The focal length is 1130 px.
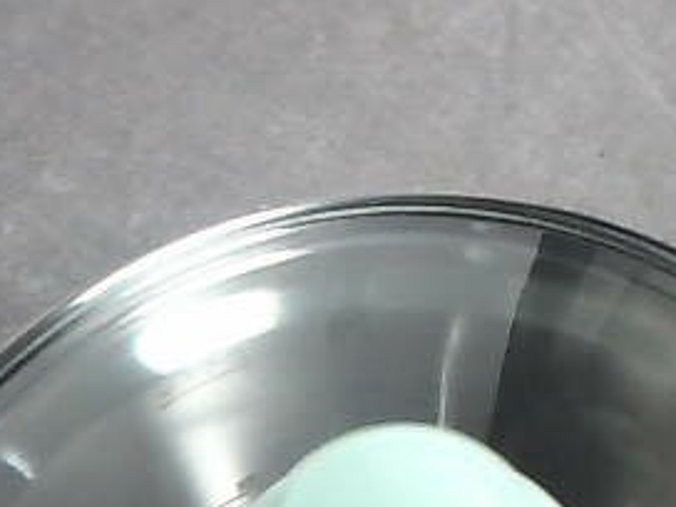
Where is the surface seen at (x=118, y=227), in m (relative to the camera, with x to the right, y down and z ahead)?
(-0.072, -0.008, 0.378)

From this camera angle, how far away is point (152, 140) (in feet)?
1.315

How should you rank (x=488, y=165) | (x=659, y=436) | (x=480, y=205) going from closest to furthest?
1. (x=659, y=436)
2. (x=480, y=205)
3. (x=488, y=165)

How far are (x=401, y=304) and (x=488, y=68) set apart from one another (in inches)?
9.66

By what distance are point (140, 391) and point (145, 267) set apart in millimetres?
20

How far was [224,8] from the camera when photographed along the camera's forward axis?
44.0cm

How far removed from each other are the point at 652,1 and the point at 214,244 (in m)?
0.299

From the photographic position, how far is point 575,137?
0.391m

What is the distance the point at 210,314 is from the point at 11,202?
22.5 centimetres

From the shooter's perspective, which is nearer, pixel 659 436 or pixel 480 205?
pixel 659 436

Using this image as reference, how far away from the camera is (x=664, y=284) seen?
0.575 feet

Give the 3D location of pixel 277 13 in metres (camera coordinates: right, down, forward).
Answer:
(-0.023, -0.092, 0.438)

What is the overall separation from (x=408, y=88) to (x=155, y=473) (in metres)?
0.260

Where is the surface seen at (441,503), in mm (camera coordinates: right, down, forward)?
(10, 24, 108)

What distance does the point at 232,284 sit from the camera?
7.20 inches

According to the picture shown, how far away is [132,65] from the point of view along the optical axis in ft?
1.392

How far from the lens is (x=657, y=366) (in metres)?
0.170

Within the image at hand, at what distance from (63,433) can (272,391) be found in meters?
0.032

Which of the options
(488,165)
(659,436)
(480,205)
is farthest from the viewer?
(488,165)

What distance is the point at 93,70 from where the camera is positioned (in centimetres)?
42.3

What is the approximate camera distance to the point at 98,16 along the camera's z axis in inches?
17.38
